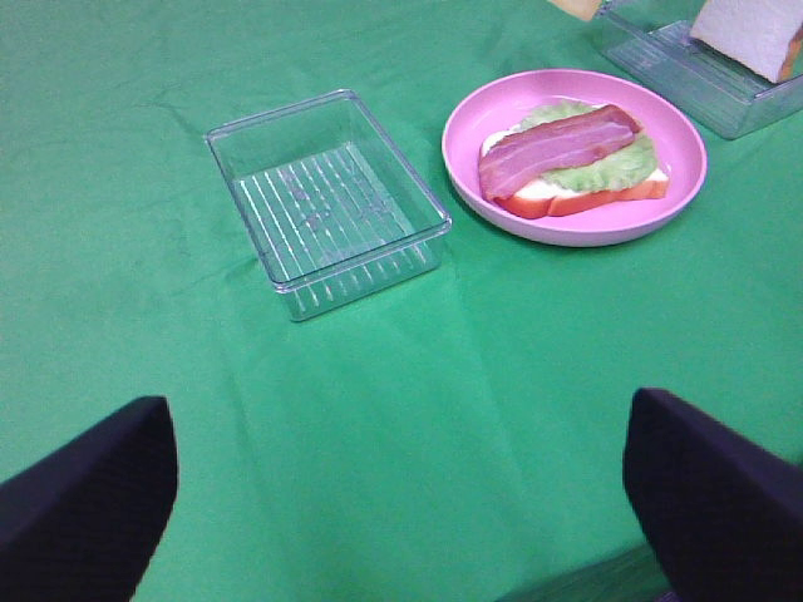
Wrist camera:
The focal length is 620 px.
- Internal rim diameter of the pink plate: 0.195 m
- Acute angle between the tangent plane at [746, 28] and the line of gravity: 9°
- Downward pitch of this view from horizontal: 52°
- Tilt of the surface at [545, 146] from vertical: 89°
